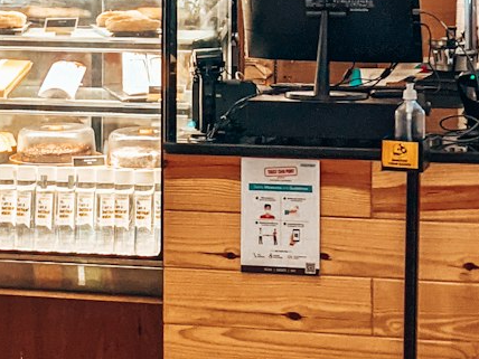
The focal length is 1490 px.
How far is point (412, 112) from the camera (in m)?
4.363
